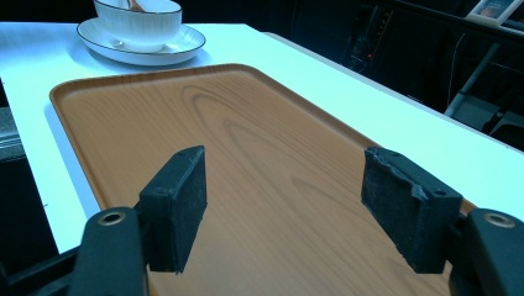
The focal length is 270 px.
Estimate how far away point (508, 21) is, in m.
0.984
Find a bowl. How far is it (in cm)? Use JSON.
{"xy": [145, 30], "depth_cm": 36.0}
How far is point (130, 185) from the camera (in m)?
0.207
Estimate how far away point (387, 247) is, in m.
0.202
